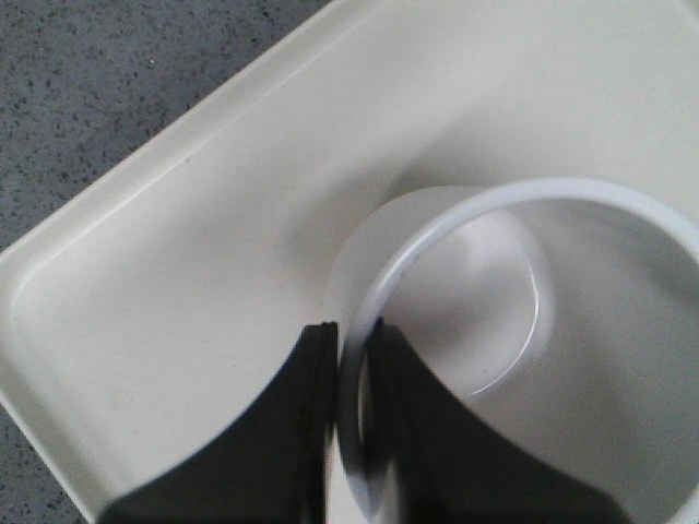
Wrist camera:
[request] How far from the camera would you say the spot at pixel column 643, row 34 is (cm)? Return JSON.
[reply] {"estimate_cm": 21.5}
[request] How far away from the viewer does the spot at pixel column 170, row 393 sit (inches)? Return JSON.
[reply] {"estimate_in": 8.2}
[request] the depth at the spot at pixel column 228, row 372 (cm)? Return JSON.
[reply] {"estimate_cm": 20.8}
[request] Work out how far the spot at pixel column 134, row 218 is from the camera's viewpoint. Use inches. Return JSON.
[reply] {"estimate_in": 8.3}
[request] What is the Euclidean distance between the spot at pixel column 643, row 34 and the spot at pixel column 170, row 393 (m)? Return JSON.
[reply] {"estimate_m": 0.233}
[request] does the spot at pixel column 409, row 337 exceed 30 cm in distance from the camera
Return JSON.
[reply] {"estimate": false}
